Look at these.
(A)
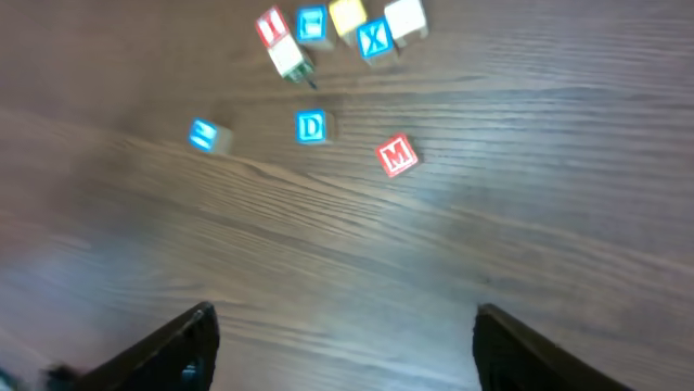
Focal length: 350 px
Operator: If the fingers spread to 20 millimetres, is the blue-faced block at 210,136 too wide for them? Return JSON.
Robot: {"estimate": true}
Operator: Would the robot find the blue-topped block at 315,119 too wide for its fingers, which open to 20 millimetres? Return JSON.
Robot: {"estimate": true}
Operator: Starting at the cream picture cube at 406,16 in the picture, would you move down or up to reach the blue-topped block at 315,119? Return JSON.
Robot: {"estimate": "down"}
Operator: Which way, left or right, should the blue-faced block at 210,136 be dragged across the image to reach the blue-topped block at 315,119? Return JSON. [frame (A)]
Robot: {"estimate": "right"}
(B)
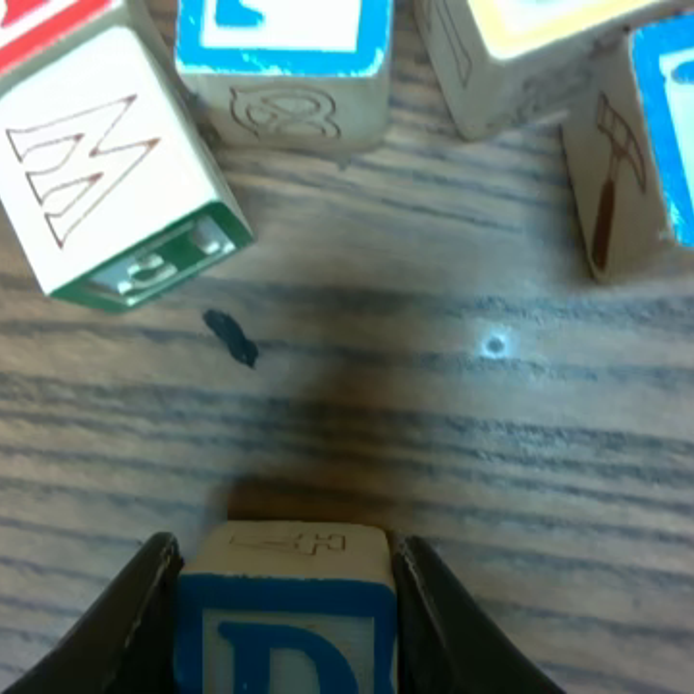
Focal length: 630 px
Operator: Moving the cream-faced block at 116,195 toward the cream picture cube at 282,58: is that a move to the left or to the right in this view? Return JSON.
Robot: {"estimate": "right"}
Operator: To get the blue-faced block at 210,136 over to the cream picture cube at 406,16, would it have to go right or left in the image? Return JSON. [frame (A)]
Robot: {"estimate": "right"}
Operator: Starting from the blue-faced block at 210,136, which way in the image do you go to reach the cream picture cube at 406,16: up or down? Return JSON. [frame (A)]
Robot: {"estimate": "up"}
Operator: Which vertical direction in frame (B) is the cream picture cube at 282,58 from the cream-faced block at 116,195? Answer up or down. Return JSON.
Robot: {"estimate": "up"}
